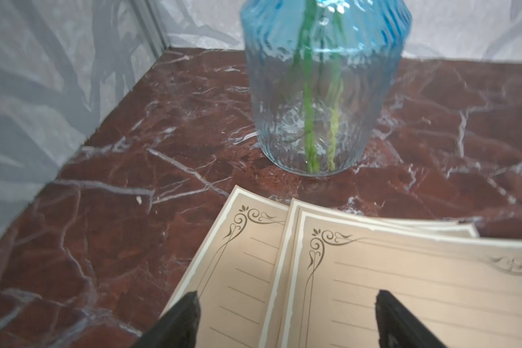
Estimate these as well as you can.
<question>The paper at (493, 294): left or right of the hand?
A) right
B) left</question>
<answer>A</answer>
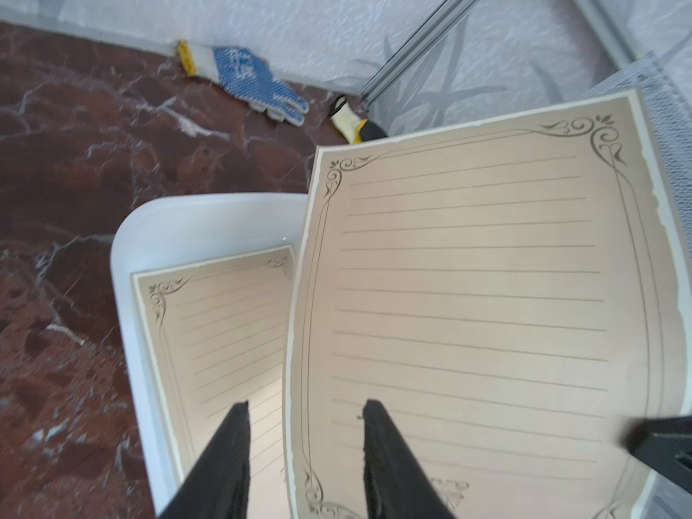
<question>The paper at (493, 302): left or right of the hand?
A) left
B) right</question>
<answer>B</answer>
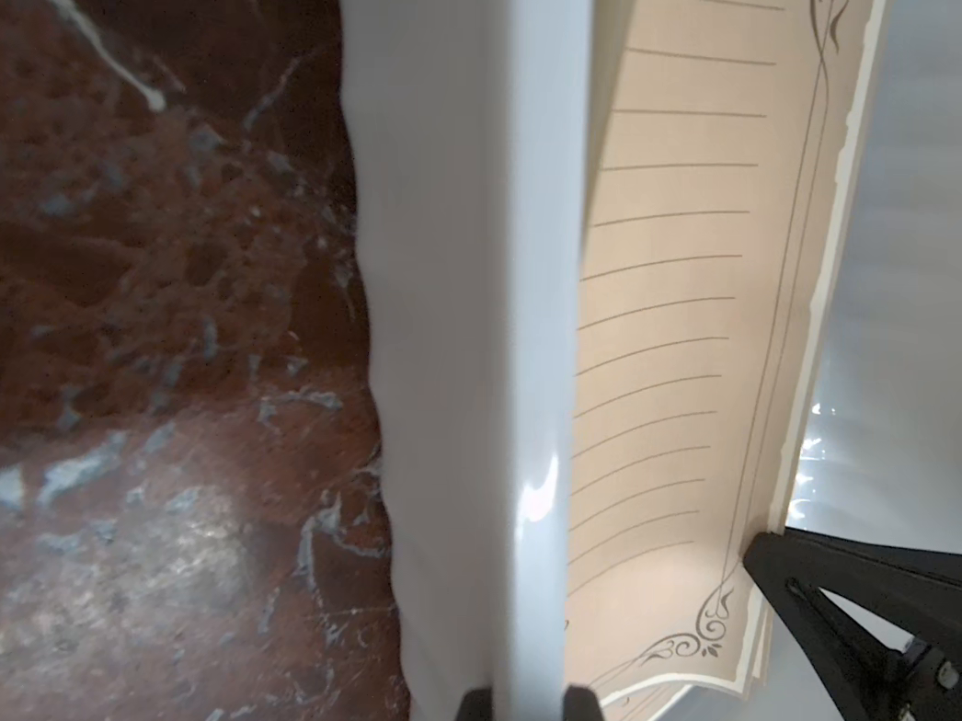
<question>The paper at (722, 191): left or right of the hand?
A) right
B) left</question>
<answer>A</answer>
